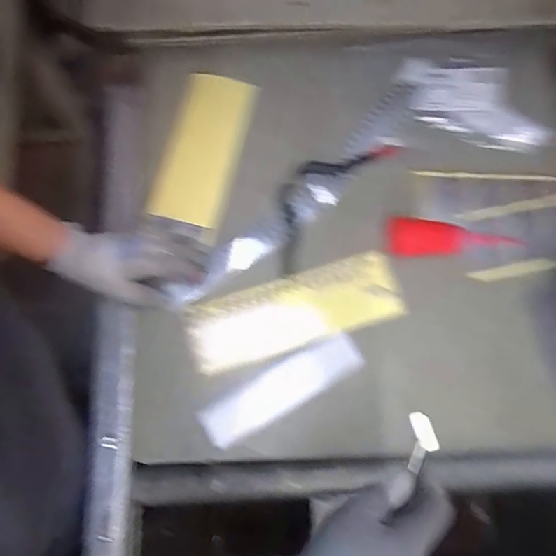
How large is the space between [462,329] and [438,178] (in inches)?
8.12

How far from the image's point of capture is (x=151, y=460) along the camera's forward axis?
572 mm

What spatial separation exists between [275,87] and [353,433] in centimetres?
47.9

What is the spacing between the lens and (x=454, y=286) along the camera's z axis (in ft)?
2.018

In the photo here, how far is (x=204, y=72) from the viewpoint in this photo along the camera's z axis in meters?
0.685

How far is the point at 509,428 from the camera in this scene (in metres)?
0.609

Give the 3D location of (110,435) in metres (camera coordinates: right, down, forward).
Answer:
(-0.196, 0.184, 0.581)

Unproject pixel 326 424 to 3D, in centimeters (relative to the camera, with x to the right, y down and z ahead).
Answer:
(6.4, 19.1, 65.2)

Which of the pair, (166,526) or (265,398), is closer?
(265,398)

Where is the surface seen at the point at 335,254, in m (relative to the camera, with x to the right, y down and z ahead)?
(0.075, -0.031, 0.651)

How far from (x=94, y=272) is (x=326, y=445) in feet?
1.181

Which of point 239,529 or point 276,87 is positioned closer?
point 276,87

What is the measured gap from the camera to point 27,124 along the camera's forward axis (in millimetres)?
1241

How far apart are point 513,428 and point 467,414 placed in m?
0.055

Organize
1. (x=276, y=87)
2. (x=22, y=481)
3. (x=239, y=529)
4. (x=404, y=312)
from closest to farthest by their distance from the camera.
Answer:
(x=22, y=481)
(x=404, y=312)
(x=276, y=87)
(x=239, y=529)

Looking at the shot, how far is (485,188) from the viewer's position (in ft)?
2.174

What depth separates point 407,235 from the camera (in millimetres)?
622

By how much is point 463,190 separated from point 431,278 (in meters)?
0.135

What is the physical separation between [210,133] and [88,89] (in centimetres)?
73.6

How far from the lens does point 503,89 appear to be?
687mm

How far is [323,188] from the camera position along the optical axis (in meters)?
0.663

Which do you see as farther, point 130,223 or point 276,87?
point 276,87

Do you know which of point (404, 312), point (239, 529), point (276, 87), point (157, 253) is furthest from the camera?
point (239, 529)
